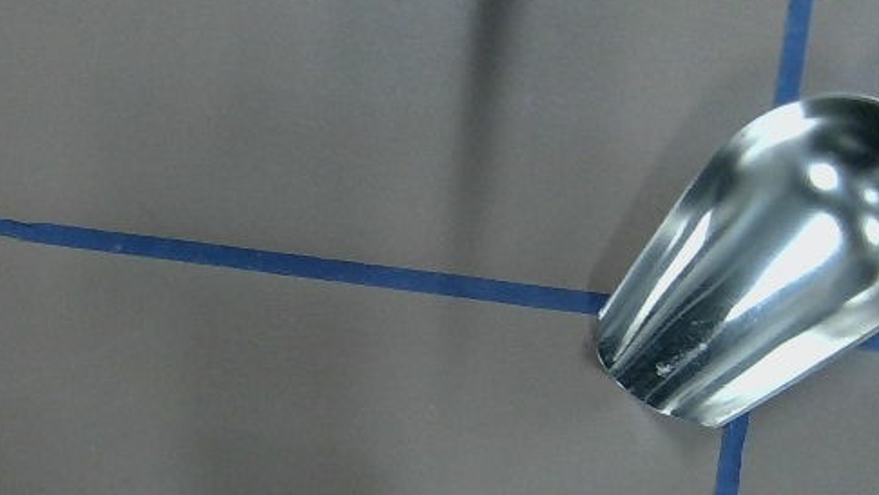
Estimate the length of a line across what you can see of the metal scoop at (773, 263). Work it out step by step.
Physical size ≈ 9.6 cm
Endpoints: (709, 162), (833, 356)
Apparent size = √((833 - 709)² + (356 - 162)²) = 230 px
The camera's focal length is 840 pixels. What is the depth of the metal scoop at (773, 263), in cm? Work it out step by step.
Distance from the camera = focal length × physical size / apparent size = 840 × 9.6 / 230 = 35.1 cm
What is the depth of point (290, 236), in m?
0.388
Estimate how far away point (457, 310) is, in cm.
38.2
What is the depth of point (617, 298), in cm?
36.0
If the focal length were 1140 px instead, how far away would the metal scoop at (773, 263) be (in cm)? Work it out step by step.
Distance from the camera = focal length × physical size / apparent size = 1140 × 9.6 / 230 = 47.6 cm
